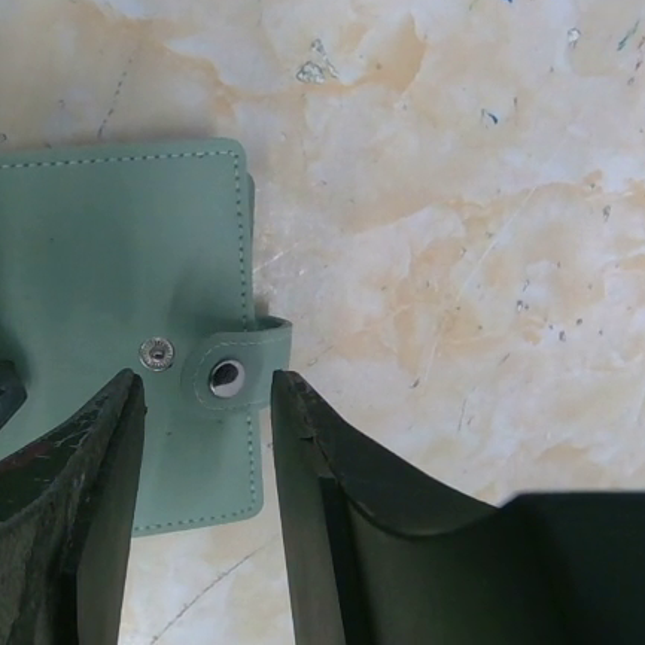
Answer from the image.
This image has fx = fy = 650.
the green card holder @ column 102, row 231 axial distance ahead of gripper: 3 centimeters
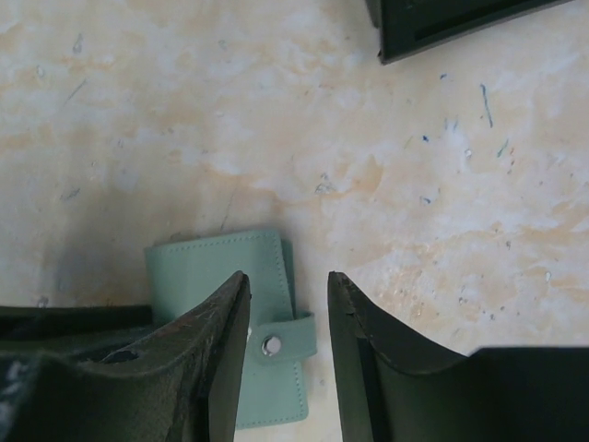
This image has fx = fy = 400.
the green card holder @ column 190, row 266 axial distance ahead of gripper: 3 centimeters
